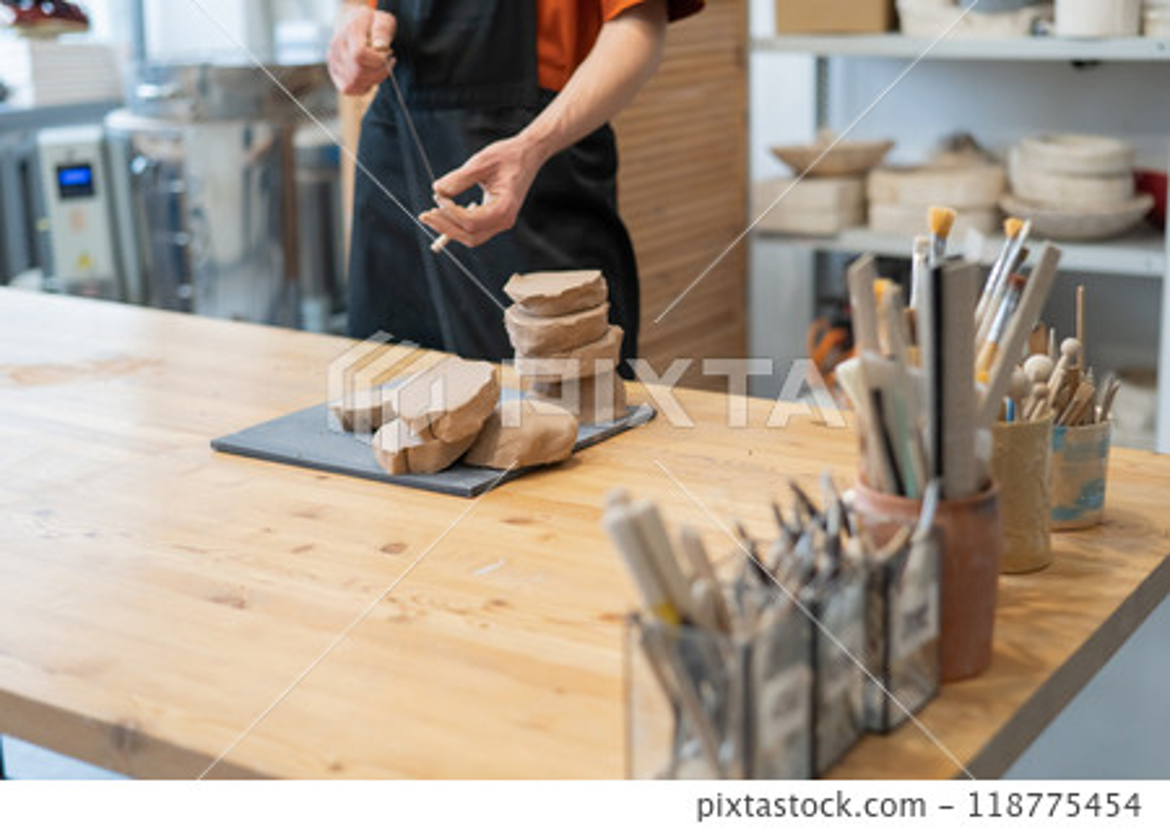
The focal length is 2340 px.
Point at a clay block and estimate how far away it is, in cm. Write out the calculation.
Pixel: (523, 438)
Edge pixels: (464, 459), (575, 425)
Span in the image = √((575 − 464)² + (459 − 425)²) = 116 px
Physical span ≈ 12.1 cm
Depth = focal length × physical span / span in the image = 2340 × 12.1 / 116 = 244.1 cm
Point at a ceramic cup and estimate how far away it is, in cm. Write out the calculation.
Pixel: (958, 568)
Edge pixels: (919, 500), (989, 664)
Span in the image = √((989 − 919)² + (664 − 500)²) = 178 px
Physical span ≈ 15.0 cm
Depth = focal length × physical span / span in the image = 2340 × 15.0 / 178 = 197.2 cm
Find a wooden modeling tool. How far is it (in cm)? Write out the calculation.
Pixel: (958, 375)
Edge pixels: (955, 263), (958, 498)
Span in the image = √((958 − 955)² + (498 − 263)²) = 235 px
Physical span ≈ 19.6 cm
Depth = focal length × physical span / span in the image = 2340 × 19.6 / 235 = 195.2 cm
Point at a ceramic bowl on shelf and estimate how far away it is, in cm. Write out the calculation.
Pixel: (1080, 219)
Edge pixels: (1004, 211), (1145, 217)
Span in the image = √((1145 − 1004)² + (217 − 211)²) = 141 px
Physical span ≈ 23.8 cm
Depth = focal length × physical span / span in the image = 2340 × 23.8 / 141 = 395.0 cm
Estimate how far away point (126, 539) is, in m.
2.286
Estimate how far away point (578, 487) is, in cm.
239.7
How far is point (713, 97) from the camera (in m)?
4.615
